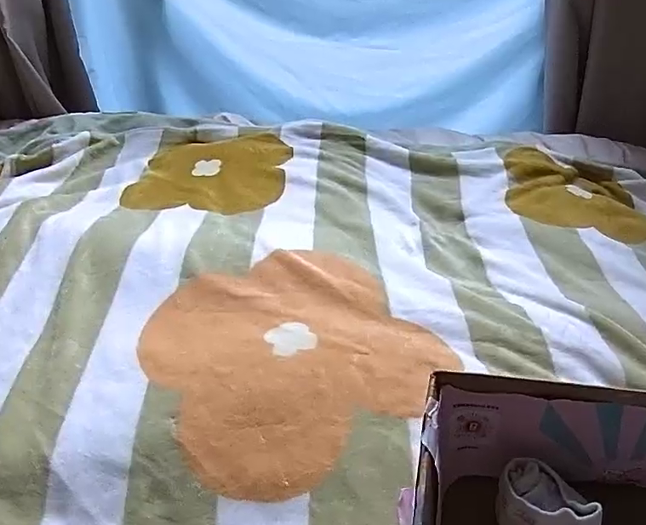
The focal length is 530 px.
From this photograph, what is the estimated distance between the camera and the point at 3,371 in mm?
420

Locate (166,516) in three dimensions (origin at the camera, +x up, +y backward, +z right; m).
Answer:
(-0.174, -0.324, -0.112)

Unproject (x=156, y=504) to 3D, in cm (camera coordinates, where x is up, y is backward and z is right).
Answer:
(-16.8, -33.1, -12.1)

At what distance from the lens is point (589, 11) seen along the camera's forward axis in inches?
33.28

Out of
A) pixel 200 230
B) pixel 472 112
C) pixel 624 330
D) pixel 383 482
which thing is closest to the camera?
pixel 383 482

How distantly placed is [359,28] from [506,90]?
35.0 cm

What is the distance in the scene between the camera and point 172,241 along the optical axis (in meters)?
0.585

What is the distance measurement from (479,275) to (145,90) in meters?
0.959

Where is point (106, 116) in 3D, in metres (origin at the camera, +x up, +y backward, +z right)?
(0.303, -0.931, -0.407)

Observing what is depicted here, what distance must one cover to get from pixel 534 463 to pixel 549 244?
409mm

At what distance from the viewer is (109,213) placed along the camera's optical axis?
25.80 inches

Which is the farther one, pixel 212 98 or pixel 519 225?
pixel 212 98

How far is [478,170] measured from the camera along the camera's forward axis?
778 mm

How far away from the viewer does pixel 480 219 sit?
0.675 meters

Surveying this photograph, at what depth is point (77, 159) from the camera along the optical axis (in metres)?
0.810

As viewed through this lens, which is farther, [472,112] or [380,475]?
[472,112]

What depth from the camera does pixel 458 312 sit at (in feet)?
1.563

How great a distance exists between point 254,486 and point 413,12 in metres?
1.037

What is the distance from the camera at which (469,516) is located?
0.283 metres

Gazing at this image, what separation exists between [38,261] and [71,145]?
1.193 feet

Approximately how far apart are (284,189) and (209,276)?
0.753ft

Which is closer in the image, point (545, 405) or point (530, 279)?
point (545, 405)

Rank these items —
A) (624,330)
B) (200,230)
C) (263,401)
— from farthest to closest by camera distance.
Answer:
(200,230)
(624,330)
(263,401)
